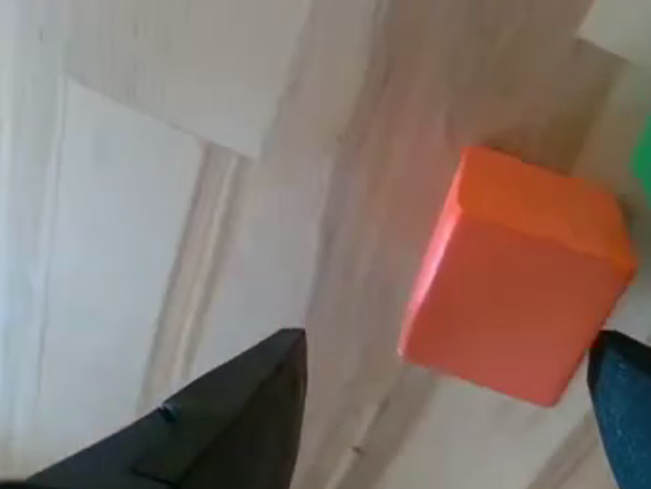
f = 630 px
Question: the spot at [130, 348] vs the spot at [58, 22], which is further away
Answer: The spot at [130, 348]

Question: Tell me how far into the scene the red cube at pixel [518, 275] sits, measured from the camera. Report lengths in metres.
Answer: 0.095 m

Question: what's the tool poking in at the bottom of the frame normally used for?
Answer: Grasping and picking up objects.

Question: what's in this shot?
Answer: An orange block on a light wood-plank surface, with dark gripper fingers at the bottom and right and a bit of something green at the right edge.

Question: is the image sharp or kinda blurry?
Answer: It's fairly soft and blurry overall.

